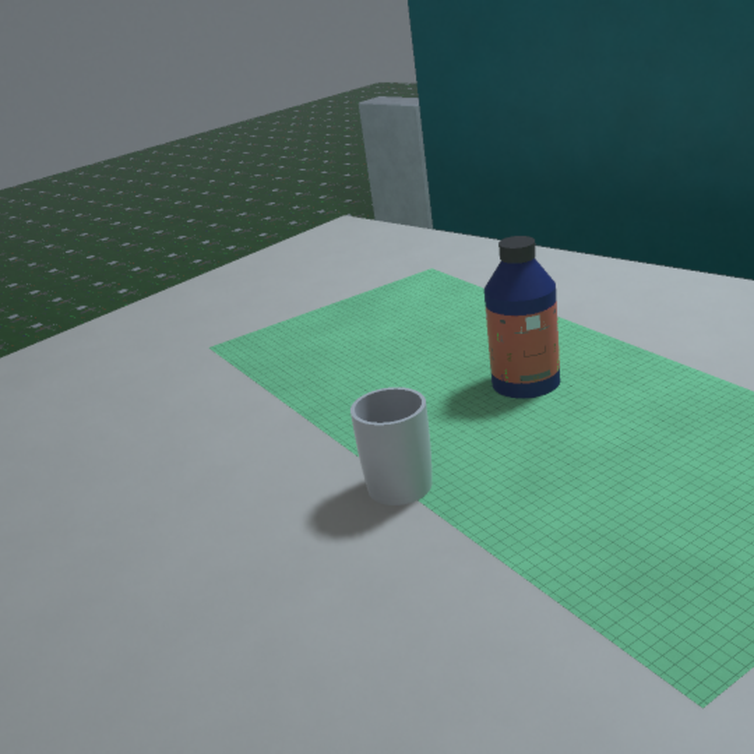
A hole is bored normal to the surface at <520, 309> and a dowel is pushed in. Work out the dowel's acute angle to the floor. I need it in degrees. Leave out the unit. 0
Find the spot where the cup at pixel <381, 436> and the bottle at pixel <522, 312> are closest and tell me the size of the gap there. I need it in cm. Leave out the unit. 12.5
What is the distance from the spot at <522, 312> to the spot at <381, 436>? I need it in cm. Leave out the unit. 18.2
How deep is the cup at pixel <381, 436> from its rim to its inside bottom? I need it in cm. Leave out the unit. 6.2
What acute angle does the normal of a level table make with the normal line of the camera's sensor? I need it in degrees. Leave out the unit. 63
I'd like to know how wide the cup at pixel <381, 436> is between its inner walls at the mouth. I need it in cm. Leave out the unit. 4.8
